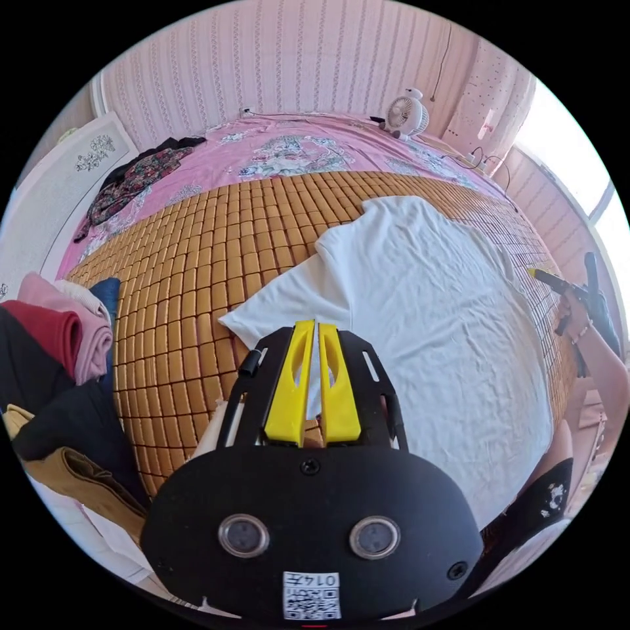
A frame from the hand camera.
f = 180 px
Point to a white short-sleeve shirt, then give the depth in cm.
(420, 315), 23.3 centimeters
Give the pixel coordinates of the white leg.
I can't find the white leg in this picture.
